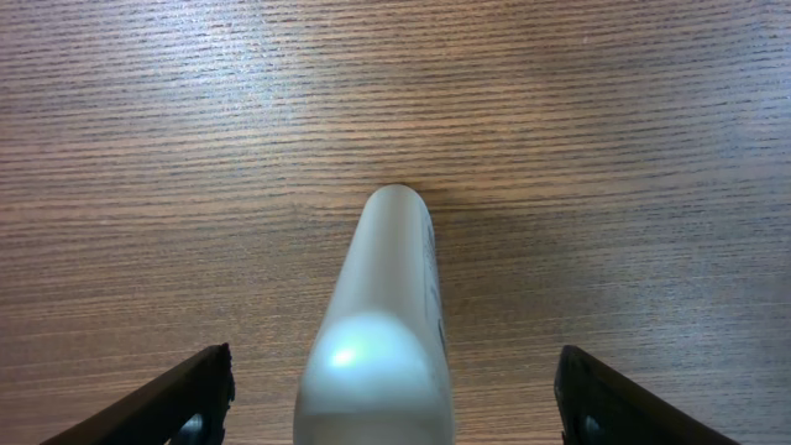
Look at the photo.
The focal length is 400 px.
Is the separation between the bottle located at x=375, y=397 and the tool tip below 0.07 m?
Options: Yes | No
Yes
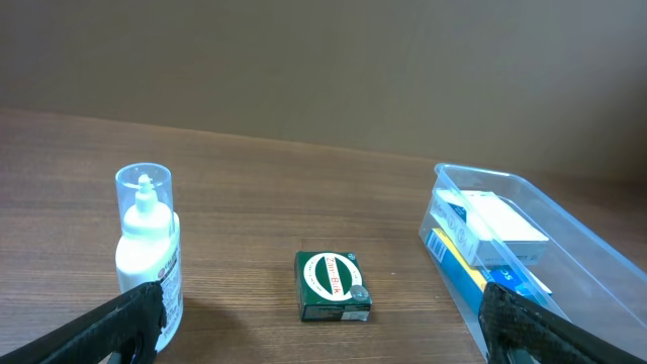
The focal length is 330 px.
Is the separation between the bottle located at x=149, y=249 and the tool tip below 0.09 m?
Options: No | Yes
No
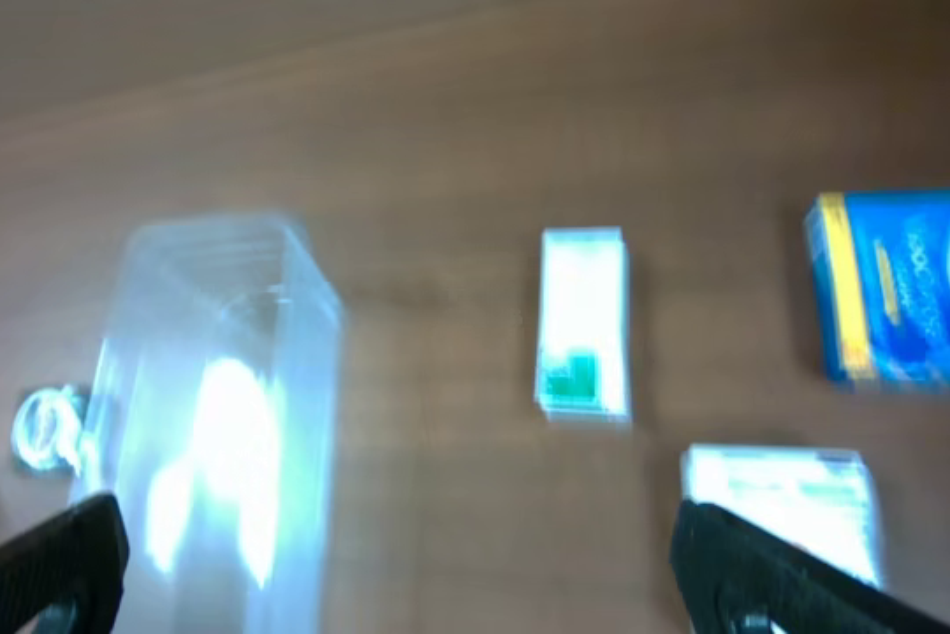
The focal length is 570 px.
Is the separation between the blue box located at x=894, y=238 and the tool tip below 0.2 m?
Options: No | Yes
No
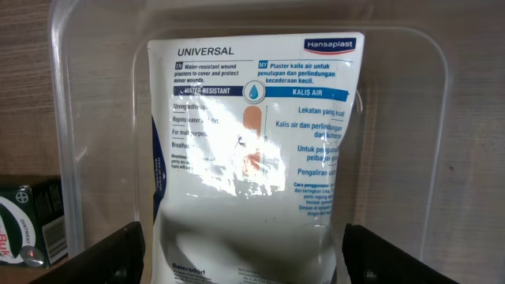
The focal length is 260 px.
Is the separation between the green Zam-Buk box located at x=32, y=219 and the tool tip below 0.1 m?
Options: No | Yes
No
